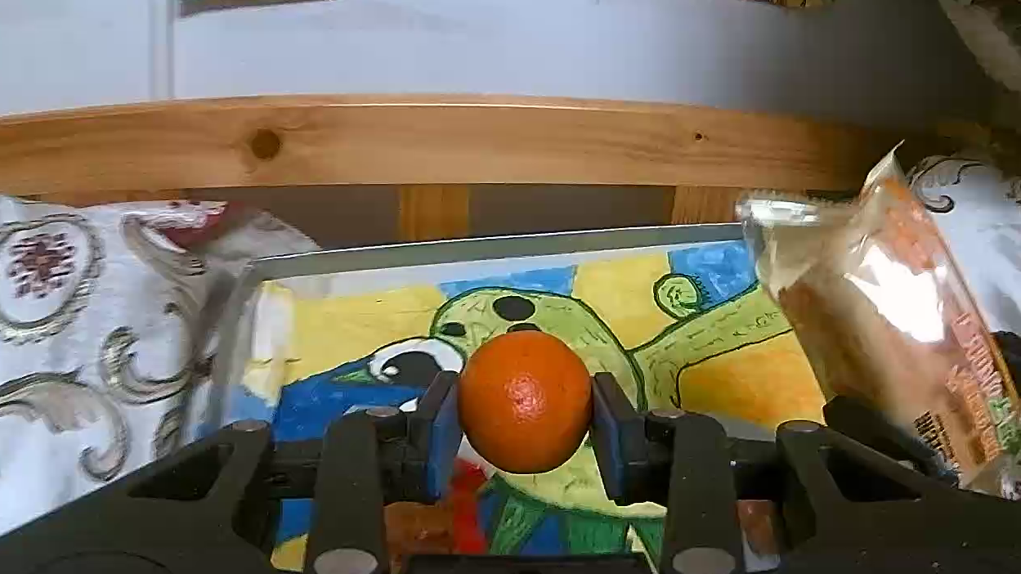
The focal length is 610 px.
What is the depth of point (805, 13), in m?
0.459
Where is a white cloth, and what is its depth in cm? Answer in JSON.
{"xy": [29, 333], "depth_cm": 20.4}
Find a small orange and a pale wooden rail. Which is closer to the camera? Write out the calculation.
Small orange: at (526, 402), depth ≈ 13.0 cm
Pale wooden rail: at (438, 145), depth ≈ 37.0 cm
Depths: 13.0 < 37.0
Closer: small orange
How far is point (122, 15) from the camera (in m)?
0.348
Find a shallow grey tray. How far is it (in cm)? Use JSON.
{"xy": [439, 251], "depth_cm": 37.5}
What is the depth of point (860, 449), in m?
0.084
